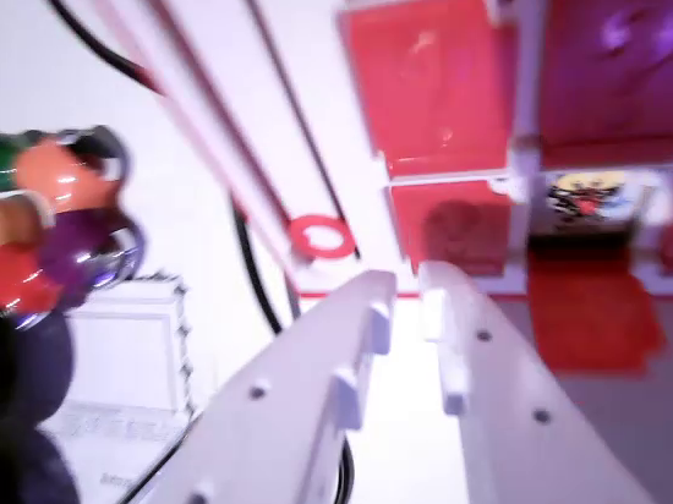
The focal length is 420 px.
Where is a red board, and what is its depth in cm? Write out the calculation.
Pixel: (433, 64)
Opposite edges: (361, 99), (513, 74)
Span in pixels = sqrt((513 - 361)^2 + (99 - 74)^2) = 154 px
Real span ≈ 2.7 cm
Depth = focal length * real span / span in pixels = 420 * 2.7 / 154 = 7.4 cm
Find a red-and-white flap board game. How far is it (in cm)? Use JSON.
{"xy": [487, 113], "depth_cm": 8.0}
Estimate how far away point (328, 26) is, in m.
0.070
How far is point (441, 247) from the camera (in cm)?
11.3
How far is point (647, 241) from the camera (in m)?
0.104
